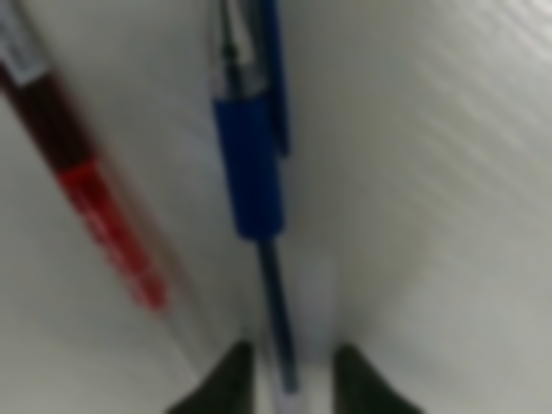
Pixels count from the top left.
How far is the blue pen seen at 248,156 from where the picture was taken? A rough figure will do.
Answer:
About 0.11 metres from the camera.
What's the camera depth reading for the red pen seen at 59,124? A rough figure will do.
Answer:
Roughly 0.12 metres.
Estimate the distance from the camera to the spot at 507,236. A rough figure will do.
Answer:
Roughly 0.12 metres from the viewpoint.
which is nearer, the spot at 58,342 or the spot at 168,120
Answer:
The spot at 168,120 is the nearer one.
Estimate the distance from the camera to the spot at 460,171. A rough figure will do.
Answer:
I'd estimate 0.12 metres.
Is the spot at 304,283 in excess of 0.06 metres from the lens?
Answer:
yes
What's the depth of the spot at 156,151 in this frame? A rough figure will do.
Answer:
0.12 metres or so.
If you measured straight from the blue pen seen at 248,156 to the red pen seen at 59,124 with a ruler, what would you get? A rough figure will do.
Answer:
About 0.04 metres apart.
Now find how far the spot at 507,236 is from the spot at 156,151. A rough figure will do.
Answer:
Best guess: 0.07 metres.
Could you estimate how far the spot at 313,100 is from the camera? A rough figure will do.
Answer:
0.11 metres.
